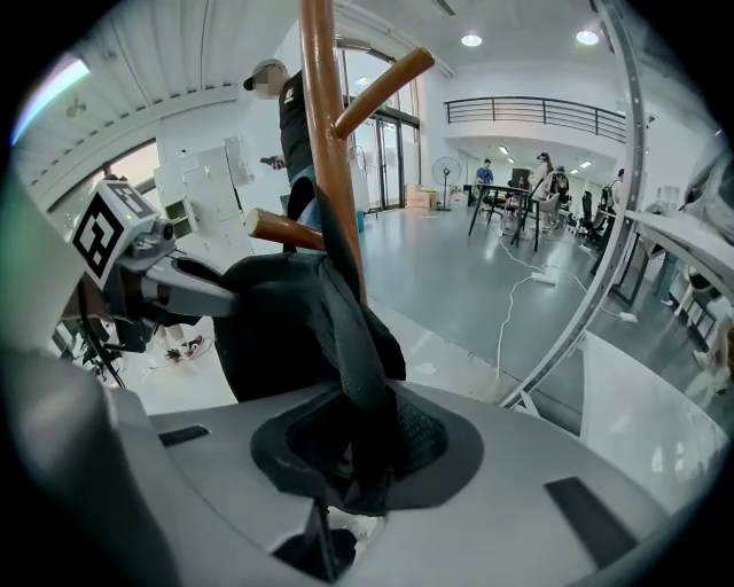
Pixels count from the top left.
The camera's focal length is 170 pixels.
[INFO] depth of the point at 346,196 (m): 0.143
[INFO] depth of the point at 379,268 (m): 1.603
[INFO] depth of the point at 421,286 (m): 1.282
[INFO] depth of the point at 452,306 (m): 1.043
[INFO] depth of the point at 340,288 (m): 0.111
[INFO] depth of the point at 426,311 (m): 1.042
